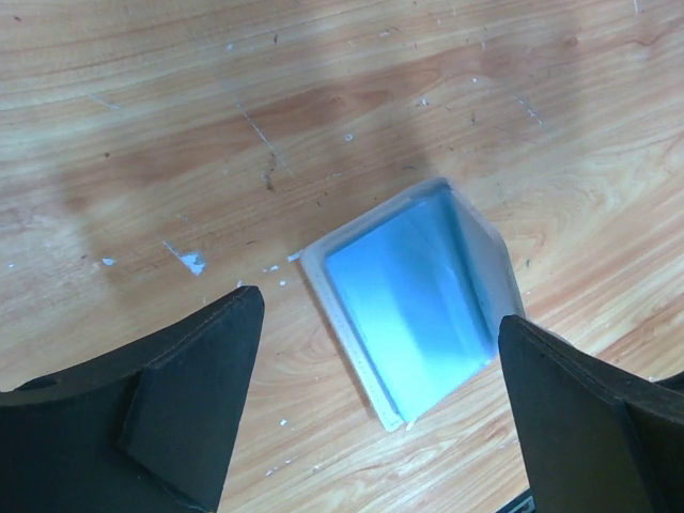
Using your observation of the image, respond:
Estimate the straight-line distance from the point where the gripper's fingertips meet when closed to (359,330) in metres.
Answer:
0.067

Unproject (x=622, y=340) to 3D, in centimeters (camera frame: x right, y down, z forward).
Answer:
(19.1, 5.7, 29.9)

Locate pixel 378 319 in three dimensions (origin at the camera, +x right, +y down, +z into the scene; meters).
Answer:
(0.018, 0.029, 0.216)

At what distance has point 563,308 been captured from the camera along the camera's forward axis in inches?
10.62

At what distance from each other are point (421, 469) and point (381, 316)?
102mm

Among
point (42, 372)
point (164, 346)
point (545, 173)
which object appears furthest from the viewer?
point (545, 173)

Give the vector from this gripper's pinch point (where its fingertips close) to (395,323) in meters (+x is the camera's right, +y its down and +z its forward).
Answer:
(0.016, 0.012, 0.071)

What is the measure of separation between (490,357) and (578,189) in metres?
0.108

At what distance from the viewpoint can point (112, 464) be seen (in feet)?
0.263

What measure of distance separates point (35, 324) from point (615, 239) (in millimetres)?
299

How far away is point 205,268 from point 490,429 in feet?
0.627

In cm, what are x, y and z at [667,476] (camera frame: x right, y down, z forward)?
(4.6, 3.1, 6.1)

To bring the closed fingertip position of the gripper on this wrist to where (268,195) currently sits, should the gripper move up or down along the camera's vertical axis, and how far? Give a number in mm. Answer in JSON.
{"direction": "up", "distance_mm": 45}

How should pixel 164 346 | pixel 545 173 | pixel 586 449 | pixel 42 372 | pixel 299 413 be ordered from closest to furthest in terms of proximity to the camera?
1. pixel 586 449
2. pixel 164 346
3. pixel 42 372
4. pixel 299 413
5. pixel 545 173

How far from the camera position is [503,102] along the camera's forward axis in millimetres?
221

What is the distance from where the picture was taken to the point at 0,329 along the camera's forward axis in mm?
165

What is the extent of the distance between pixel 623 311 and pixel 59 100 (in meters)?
0.323

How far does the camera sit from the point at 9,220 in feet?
0.521

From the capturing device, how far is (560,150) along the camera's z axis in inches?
9.51

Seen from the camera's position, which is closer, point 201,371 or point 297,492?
point 201,371

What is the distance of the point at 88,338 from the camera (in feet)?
0.576

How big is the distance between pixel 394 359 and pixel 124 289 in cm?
12.3

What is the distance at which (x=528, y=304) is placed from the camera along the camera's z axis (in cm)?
25.7

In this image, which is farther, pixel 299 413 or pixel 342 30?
pixel 299 413

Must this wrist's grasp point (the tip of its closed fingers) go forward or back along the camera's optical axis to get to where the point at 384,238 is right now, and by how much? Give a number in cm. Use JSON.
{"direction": "forward", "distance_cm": 5.9}

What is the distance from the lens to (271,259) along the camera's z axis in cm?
19.5

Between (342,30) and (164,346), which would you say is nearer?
(164,346)
